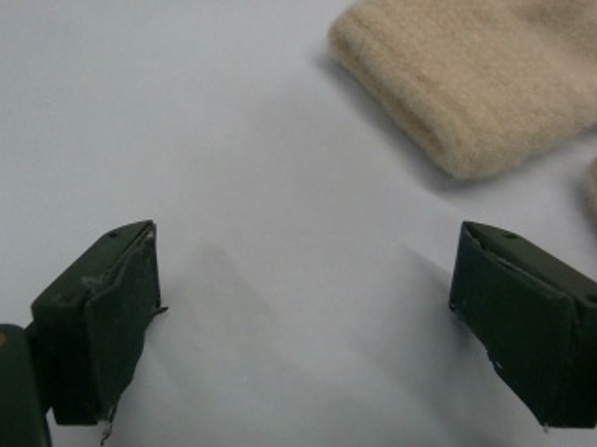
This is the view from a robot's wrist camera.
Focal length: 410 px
Depth to the cream glove at <495, 84>, please.

Around 12.2 cm.

Pixel <336, 164> is how far from the cream glove at <495, 84>?

About 5.1 cm.

distance from camera to pixel <583, 88>?

Approximately 12.6 cm.

Depth to pixel <515, 272>, please.

About 7.3 cm.

What's the distance from my viewpoint to pixel <336, 164>?

The depth is 12.7 cm.

